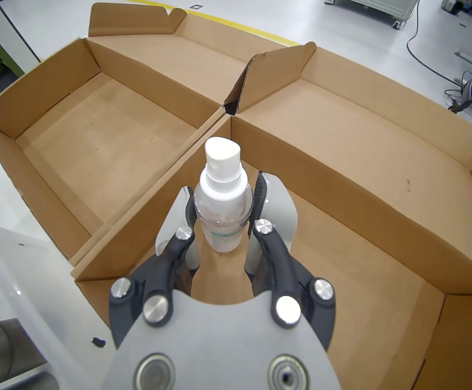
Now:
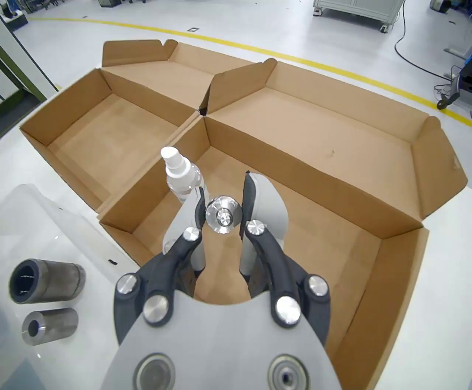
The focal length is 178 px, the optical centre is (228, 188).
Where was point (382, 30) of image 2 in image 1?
[395, 26]
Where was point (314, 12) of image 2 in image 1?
[326, 0]
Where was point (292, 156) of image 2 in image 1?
[363, 188]
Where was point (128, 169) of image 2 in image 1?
[119, 179]
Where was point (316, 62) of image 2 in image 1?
hidden
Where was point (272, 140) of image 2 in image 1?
[333, 161]
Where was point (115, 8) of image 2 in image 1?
out of view
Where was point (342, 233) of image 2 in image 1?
[403, 286]
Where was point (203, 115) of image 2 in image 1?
[231, 114]
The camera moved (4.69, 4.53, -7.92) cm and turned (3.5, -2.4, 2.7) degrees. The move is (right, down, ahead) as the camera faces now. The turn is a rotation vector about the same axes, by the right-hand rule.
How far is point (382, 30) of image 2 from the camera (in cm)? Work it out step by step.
Same point in image 1: (395, 26)
Lens distortion: too large to triangulate
Estimated depth: about 162.0 cm
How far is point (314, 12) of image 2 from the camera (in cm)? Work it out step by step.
Same point in image 1: (326, 0)
Lens distortion: too large to triangulate
Estimated depth: about 189.7 cm
